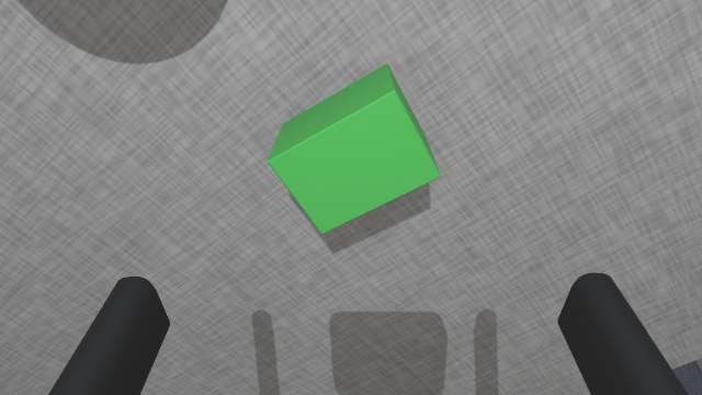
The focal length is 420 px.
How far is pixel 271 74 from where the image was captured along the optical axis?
0.201 m

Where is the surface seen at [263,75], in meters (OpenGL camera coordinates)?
(-0.042, 0.059, -0.201)

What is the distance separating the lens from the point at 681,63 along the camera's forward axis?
7.74 inches

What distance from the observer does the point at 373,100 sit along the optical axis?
0.162 m

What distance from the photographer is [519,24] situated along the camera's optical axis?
0.189 meters

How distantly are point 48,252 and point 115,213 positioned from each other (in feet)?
0.187

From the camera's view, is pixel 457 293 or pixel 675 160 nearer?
pixel 675 160

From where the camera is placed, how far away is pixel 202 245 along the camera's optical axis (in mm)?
252

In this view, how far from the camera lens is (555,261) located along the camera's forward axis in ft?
0.841

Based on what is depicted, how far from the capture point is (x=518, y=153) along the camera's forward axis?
8.67 inches

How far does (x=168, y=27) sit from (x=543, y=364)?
31.9 centimetres

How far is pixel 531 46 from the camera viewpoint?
7.61 inches

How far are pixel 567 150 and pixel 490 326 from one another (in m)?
0.131

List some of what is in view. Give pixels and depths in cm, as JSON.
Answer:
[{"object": "block", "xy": [353, 151], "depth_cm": 17.1}]

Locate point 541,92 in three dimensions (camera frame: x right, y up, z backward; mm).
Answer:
(93, 51, -204)

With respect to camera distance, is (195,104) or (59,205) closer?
(195,104)

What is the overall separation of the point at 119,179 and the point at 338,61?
137 millimetres
